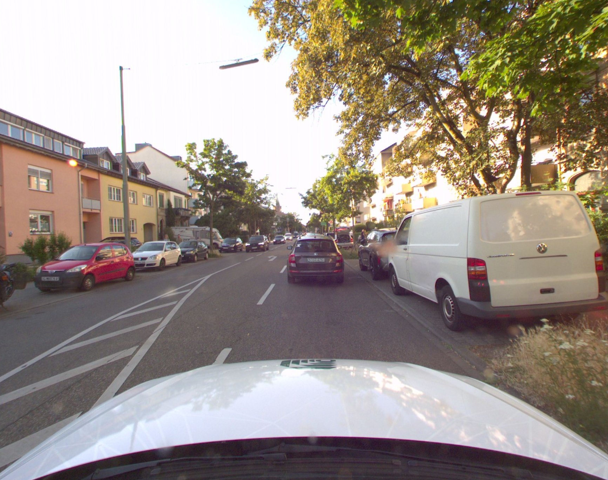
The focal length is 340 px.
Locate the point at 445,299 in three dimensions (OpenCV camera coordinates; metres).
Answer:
(2.19, 0.91, 5.29)

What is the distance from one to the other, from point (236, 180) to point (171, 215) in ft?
73.8

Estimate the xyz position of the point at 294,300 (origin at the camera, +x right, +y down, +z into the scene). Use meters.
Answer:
(-0.23, 1.36, 7.77)

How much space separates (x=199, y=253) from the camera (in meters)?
22.4

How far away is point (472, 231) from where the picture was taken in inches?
179

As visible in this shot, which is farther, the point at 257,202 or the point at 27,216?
the point at 257,202

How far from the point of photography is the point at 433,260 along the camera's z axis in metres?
5.55

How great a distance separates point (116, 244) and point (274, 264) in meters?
7.14

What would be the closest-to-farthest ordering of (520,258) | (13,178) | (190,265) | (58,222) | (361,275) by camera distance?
(520,258)
(361,275)
(190,265)
(13,178)
(58,222)

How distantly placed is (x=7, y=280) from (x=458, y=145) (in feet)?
42.3

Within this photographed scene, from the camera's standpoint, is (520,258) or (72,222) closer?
(520,258)

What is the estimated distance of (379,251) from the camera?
10.3 meters

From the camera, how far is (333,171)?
2142cm

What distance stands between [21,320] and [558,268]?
32.1 ft

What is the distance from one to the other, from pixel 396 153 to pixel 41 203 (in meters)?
24.0

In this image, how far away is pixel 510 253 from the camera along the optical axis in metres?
4.39

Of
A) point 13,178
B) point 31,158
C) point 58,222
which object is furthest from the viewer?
point 58,222

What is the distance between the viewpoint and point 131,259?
527 inches

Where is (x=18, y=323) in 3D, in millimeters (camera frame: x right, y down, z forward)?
(-5727, 1655, 6843)

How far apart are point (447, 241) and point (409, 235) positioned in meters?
1.76

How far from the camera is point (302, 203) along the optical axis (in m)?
52.7

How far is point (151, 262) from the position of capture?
16376mm

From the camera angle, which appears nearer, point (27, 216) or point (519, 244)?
point (519, 244)
